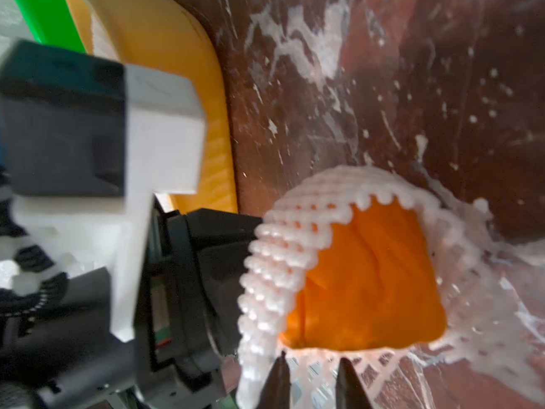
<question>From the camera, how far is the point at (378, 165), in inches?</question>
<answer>5 in</answer>
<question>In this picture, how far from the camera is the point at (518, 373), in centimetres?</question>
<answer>10 cm</answer>
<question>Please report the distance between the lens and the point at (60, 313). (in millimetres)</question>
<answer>133 mm</answer>
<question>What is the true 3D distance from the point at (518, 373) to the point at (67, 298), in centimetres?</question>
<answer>19 cm</answer>
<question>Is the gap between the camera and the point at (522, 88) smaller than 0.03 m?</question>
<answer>no</answer>
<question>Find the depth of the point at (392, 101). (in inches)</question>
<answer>4 in</answer>
